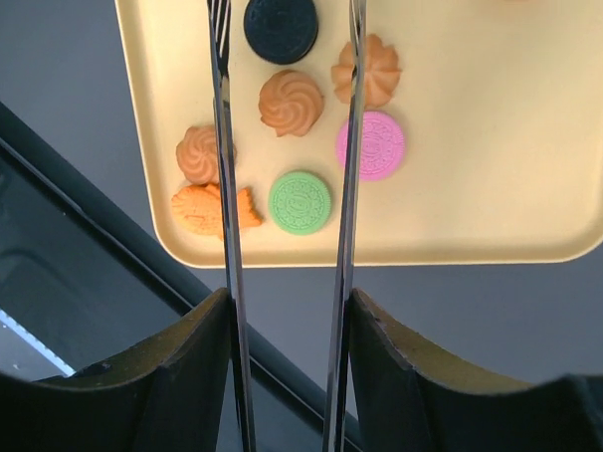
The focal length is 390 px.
1. Rotating the picture 90 degrees counterclockwise, which would sit farther left, the black cookie located at column 281, row 27 or the pink cookie located at column 382, row 138?
Options: the black cookie | the pink cookie
the black cookie
2. Which way should the camera pan to bring the yellow tray located at column 503, row 104 to the middle of the frame: left or right?
Options: left | right
right
3. Should I tell a person facing the camera to turn to their right from the black cookie located at column 281, row 27 to find the pink cookie located at column 382, row 138?
Options: no | yes
no
4. Going by the picture, should the yellow tray located at column 503, row 104 be shifted left or right to make it less off-centre?
Options: left | right
left
5. In standard image pixel coordinates, would the check x(the black cookie located at column 281, row 27) > x(the pink cookie located at column 382, row 138) pass?
Options: yes | no
no
